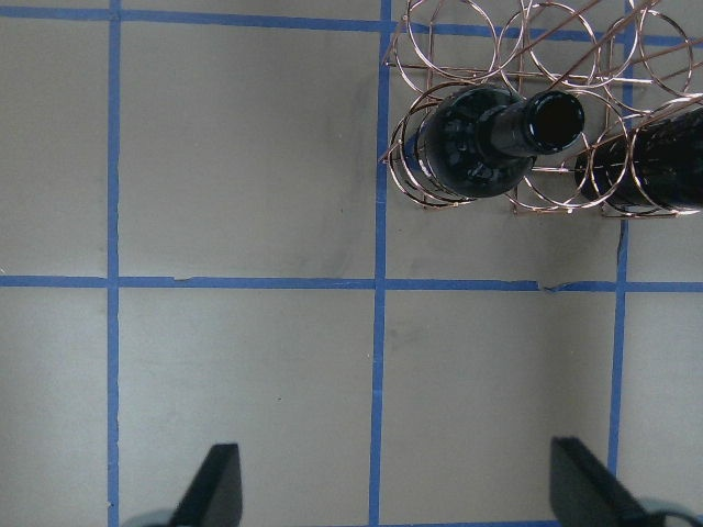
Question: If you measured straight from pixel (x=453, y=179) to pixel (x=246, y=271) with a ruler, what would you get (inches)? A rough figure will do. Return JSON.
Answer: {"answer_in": 9}

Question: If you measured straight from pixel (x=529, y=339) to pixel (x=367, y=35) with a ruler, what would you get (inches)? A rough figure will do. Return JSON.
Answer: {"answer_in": 13}

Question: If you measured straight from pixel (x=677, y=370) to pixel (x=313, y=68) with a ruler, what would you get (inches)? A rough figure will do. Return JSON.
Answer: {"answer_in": 18}

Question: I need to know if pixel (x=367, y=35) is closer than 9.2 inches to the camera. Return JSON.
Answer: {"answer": false}

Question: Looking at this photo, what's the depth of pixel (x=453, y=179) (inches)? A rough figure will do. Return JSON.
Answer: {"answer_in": 13}

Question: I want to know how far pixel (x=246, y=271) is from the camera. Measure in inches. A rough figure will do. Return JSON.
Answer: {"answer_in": 18}

